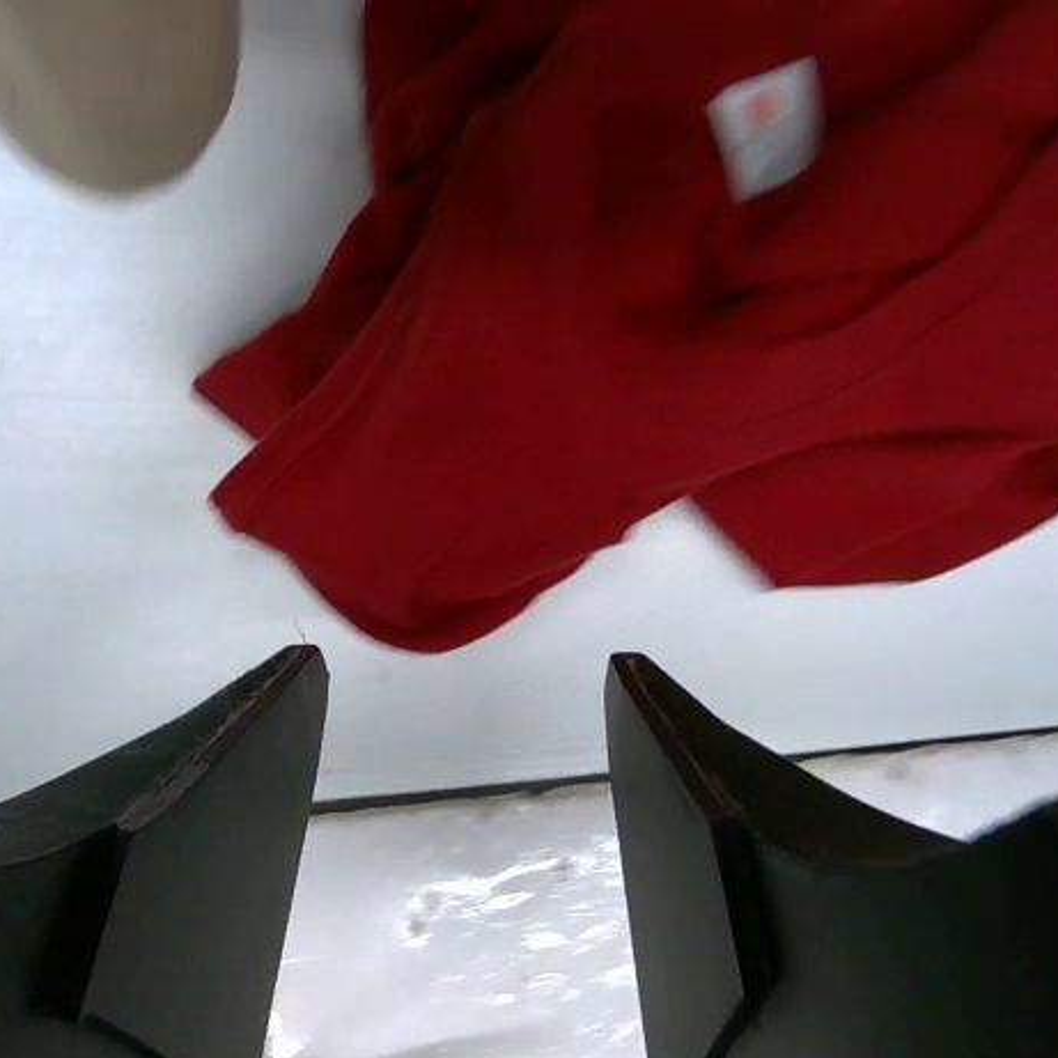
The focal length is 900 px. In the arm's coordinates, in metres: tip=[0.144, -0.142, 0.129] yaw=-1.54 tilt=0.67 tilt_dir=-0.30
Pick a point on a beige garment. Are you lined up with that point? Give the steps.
Beige garment: at (113, 90)
Where the gripper would land if it went straight down: (407, 579)
Offset right in the image ~ -0.046 m
Offset up in the image ~ 0.085 m
Image right, in the arm's axes = (cos(yaw), sin(yaw)) = (cos(-1.54), sin(-1.54)) = (0.031, -1.000)
Image up, in the arm's axes = (-sin(yaw), cos(yaw)) = (1.000, 0.031)
Move = offset right * image right + offset up * image up = -0.046 * (0.031, -1.000) + 0.085 * (1.000, 0.031) = (0.084, 0.049) m
Target = tip + move = (0.144, -0.142) + (0.084, 0.049) = (0.228, -0.093) m
Length of the move = sqrt(0.084**2 + 0.049**2) = 0.097 m
Lined up (within 0.02 m)? 0.097 >= 0.02, so no
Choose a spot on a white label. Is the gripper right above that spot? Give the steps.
White label: at (765, 115)
Where the gripper would land if it went straight down: (407, 579)
Offset right in the image ~ 0.092 m
Offset up in the image ~ 0.104 m
Image right, in the arm's axes = (cos(yaw), sin(yaw)) = (cos(-1.54), sin(-1.54)) = (0.031, -1.000)
Image up, in the arm's axes = (-sin(yaw), cos(yaw)) = (1.000, 0.031)
Move = offset right * image right + offset up * image up = 0.092 * (0.031, -1.000) + 0.104 * (1.000, 0.031) = (0.107, -0.089) m
Target = tip + move = (0.144, -0.142) + (0.107, -0.089) = (0.251, -0.231) m
Length of the move = sqrt(0.107**2 + (-0.089)**2) = 0.139 m
Lined up (within 0.02 m)? 0.139 >= 0.02, so no
